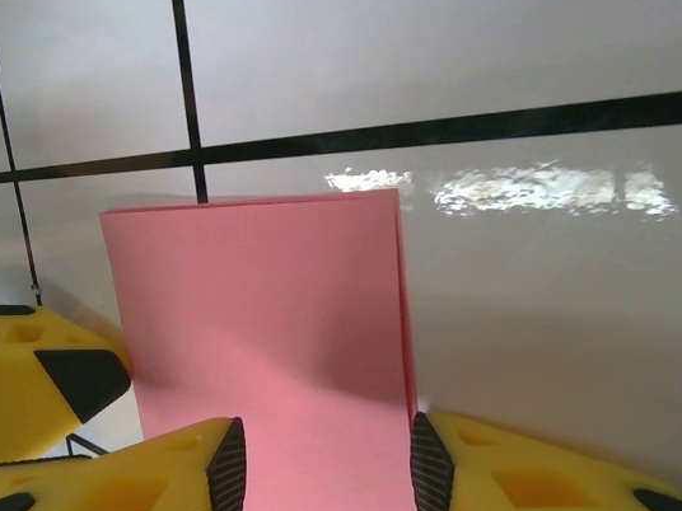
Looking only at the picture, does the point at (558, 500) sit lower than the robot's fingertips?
yes

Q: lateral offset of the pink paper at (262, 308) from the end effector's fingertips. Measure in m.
left by 0.014 m

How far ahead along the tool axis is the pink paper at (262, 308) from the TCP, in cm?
2.7 cm

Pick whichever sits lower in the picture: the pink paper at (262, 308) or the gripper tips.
the gripper tips

